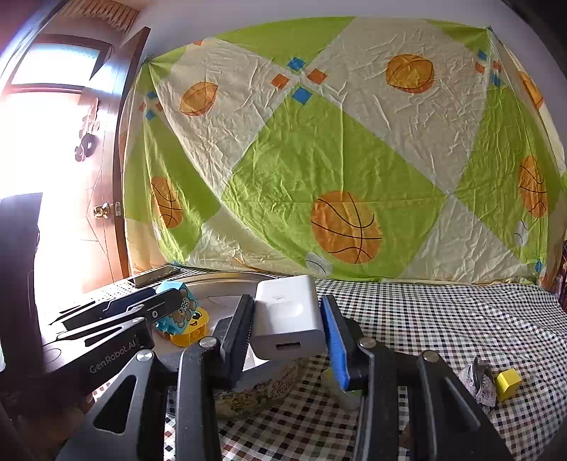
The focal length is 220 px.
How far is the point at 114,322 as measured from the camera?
0.095 m

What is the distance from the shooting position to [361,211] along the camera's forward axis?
1.430 ft

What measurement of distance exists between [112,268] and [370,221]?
977mm

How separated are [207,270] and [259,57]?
2.054 feet

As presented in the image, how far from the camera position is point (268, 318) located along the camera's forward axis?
0.347 feet

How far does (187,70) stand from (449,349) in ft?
3.057

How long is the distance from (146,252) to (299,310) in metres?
0.773

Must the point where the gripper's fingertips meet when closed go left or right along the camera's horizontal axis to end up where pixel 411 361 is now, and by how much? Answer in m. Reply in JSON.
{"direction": "right", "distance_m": 0.048}

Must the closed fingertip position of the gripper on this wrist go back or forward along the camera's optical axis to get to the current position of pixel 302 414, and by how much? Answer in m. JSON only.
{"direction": "forward", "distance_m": 0.035}

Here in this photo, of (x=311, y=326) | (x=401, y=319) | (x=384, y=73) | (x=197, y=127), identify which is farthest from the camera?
(x=197, y=127)

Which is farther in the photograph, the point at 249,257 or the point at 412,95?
the point at 249,257

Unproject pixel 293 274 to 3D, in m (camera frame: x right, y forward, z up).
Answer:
(0.018, 0.548, -0.076)

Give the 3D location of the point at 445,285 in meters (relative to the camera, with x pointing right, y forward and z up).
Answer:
(0.378, 0.406, -0.098)

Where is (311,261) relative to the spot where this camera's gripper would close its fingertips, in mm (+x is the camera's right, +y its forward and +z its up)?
(60, 386, -4)

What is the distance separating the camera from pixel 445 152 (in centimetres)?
34.7

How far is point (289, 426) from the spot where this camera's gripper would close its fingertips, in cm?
13.3

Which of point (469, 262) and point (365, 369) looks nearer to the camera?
point (365, 369)

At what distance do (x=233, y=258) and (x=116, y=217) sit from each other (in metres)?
0.534

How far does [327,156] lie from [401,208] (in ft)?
0.623

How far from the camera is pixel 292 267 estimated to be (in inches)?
21.36

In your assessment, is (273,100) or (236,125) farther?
(236,125)

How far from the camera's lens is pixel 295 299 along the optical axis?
113 mm

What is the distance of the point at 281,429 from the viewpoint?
14.5 centimetres

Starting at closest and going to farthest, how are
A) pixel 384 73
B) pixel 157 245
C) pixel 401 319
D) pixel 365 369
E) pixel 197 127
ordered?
pixel 365 369, pixel 401 319, pixel 384 73, pixel 197 127, pixel 157 245

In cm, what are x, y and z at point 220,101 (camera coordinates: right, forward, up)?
(-17.6, 47.2, 38.1)

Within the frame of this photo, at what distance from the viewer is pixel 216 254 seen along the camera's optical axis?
1.928ft

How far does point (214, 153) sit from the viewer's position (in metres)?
0.505
